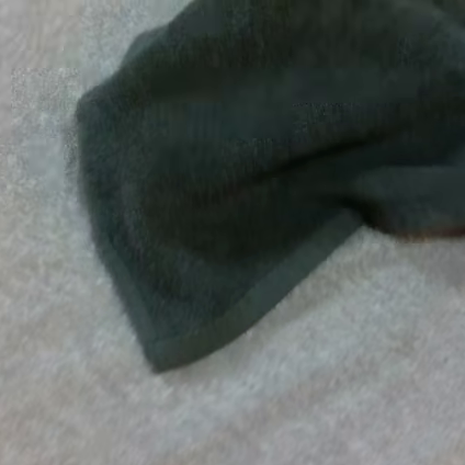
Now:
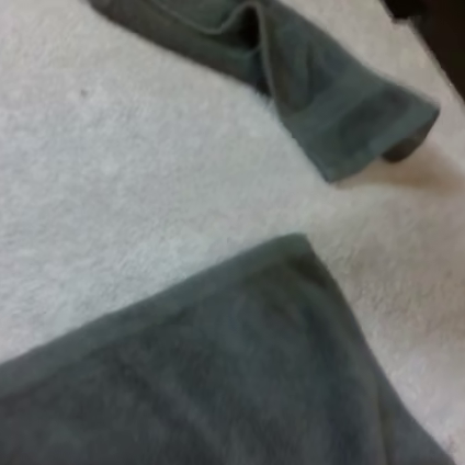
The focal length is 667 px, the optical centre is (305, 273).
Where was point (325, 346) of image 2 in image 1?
out of view
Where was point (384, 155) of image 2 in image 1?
out of view
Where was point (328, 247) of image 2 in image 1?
out of view
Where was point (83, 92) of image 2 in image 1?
out of view
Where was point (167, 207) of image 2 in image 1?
out of view
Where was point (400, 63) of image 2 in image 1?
out of view
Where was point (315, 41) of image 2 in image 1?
out of view
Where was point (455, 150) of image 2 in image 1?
out of view
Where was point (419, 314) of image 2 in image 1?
out of view
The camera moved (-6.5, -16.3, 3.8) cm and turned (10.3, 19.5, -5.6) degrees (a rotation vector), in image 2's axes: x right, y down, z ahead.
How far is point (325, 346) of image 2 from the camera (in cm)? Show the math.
Same point in image 1: out of view, so can't triangulate
Depth by eye ≈ 38.3 cm
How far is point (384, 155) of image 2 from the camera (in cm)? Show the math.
Same point in image 1: out of view, so can't triangulate
Depth by eye ≈ 49.6 cm
